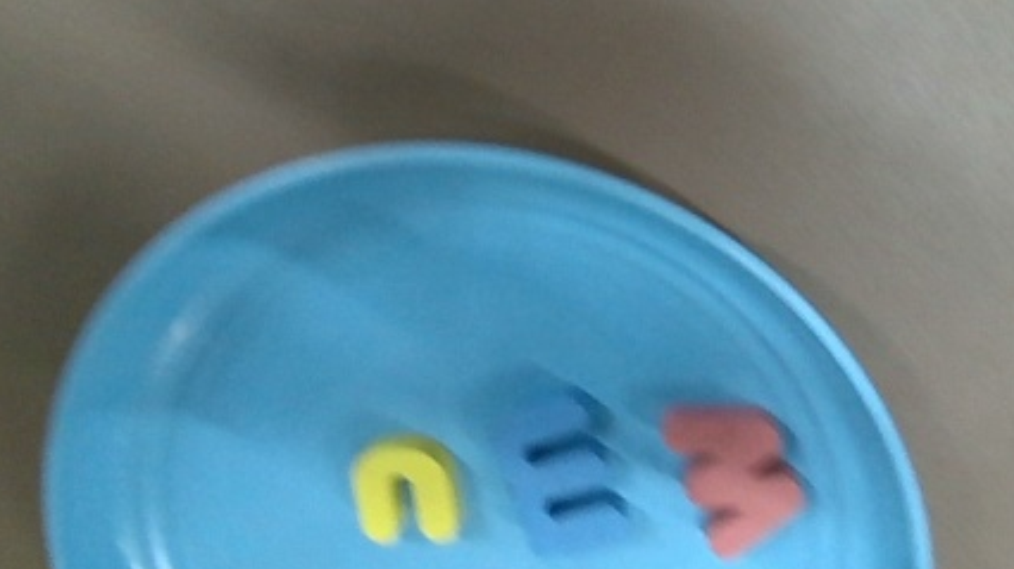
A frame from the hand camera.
<question>If I tell someone standing where the camera is to look right of the yellow letter at x=412, y=482 to find the red letter at x=739, y=472, is that correct advice?</question>
<answer>yes</answer>
<question>To push the blue letter at x=572, y=484 away from the red letter at x=739, y=472, should I put my hand on the right or left side of the blue letter at x=572, y=484, as seen from the camera?</question>
<answer>right</answer>
<question>A mislabeled point sits on the blue letter at x=572, y=484 although it was supposed to mark the yellow letter at x=412, y=482. Is the mistake an offset to the left or right?</question>
<answer>right</answer>
